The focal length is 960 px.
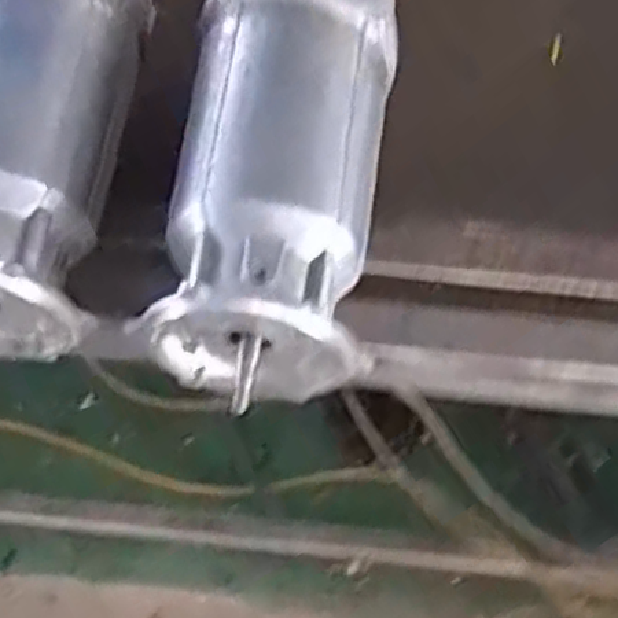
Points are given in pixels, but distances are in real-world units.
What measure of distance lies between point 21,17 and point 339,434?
3.036 ft

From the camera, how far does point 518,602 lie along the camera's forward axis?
1347 mm

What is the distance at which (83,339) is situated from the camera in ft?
1.941

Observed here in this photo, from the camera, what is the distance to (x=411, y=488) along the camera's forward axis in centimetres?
131.9

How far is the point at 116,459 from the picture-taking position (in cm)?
147.9

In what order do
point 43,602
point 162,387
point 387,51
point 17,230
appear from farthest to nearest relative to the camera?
1. point 162,387
2. point 43,602
3. point 387,51
4. point 17,230

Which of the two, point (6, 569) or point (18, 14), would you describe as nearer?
point (18, 14)

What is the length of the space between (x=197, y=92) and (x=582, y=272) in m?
0.292

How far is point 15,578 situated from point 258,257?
100.5cm

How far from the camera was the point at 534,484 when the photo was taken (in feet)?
4.613

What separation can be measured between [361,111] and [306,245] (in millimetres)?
99

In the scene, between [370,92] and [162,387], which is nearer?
[370,92]

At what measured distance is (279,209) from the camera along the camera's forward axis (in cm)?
54.5

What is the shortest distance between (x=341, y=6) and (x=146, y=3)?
0.169 meters

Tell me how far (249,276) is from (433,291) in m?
0.178

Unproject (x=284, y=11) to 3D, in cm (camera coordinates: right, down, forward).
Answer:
(-1.5, -18.8, 61.8)

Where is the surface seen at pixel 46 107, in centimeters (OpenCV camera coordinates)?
(-16.7, -12.7, 61.9)

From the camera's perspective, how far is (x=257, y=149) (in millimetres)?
565

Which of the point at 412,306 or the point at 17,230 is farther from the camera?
the point at 412,306

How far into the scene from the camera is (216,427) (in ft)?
4.802

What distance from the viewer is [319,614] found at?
1352 mm

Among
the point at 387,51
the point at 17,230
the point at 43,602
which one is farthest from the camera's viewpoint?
the point at 43,602

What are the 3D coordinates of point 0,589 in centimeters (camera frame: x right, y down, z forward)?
(-44.2, 40.2, 135.8)
